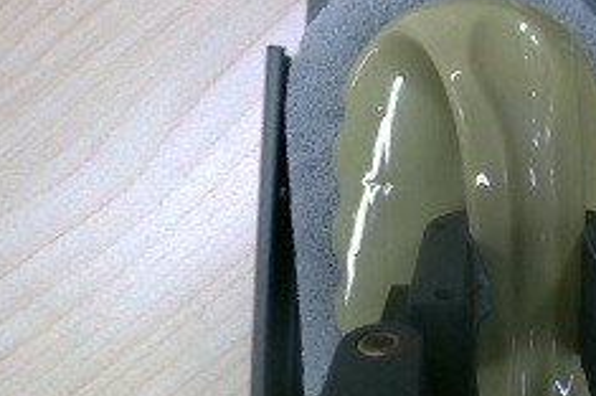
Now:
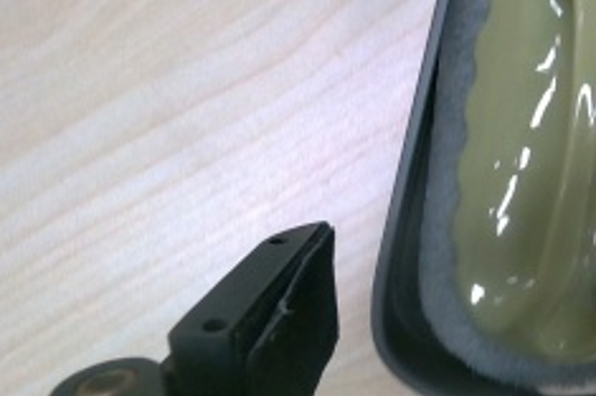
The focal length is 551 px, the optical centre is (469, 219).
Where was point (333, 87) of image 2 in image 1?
[187, 214]
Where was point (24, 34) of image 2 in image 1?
out of view
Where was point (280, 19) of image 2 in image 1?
[111, 147]
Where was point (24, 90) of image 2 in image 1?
out of view
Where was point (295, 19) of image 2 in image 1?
[129, 144]
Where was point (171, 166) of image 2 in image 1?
[17, 325]
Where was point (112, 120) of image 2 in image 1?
out of view
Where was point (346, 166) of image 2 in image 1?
[217, 296]
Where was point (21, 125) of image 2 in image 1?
out of view
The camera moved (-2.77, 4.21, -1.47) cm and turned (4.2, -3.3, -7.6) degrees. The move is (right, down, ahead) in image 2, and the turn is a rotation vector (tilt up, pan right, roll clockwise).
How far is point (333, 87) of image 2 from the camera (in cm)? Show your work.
Match in image 1: (187, 214)
Lens distortion: small
Corrected for the turn = (187, 214) rotated by (-4.2, 3.3, 7.6) degrees = (226, 220)
Shift in y = 220 - 87 = 133 px
Pixels from centre = 220 - 219 = 1 px
Depth = (focal length * move down - pixels from centre * move ahead) / shift = (551 * 4.21 - 1 * (-1.47)) / 133 = (2319.71 - (-1.47)) / 133 = 2321.18 / 133 = 17.5 cm
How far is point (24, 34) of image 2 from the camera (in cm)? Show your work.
Match in image 1: out of view, so can't triangulate
Depth by eye ≈ 16.9 cm
